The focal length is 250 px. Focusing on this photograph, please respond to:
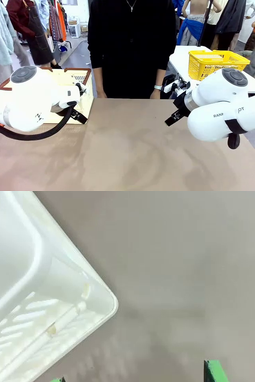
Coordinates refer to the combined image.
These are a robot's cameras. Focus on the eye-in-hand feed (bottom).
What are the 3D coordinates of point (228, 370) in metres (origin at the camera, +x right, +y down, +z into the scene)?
(0.100, 0.081, 0.224)

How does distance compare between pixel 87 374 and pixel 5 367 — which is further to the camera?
pixel 87 374

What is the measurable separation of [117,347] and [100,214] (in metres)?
0.147

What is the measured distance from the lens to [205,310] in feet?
0.784

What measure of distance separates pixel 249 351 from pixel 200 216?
0.150 meters

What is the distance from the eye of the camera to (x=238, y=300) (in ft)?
0.772

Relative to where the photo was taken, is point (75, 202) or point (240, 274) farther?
point (75, 202)

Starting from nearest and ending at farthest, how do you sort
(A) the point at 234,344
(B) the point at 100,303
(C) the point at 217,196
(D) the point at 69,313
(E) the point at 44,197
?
(D) the point at 69,313 < (B) the point at 100,303 < (A) the point at 234,344 < (C) the point at 217,196 < (E) the point at 44,197

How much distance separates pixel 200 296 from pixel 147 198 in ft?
0.405

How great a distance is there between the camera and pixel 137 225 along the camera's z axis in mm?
266

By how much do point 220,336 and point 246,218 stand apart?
13.3 centimetres

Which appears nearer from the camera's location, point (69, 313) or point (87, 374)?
point (69, 313)

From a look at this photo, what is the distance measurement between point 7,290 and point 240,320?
216 mm

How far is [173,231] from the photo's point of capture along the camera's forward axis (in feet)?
0.848

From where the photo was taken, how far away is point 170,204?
0.265 m

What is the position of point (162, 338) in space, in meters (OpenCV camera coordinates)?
(0.034, 0.050, 0.240)

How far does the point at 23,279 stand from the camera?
8.8 centimetres

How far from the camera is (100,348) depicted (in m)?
0.248

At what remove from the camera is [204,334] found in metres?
0.235

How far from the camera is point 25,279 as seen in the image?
0.289ft

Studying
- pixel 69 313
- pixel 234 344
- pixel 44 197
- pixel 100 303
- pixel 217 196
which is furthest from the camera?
pixel 44 197

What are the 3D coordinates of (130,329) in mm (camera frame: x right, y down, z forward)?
(3, 42, 247)

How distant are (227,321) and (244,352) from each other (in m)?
0.036
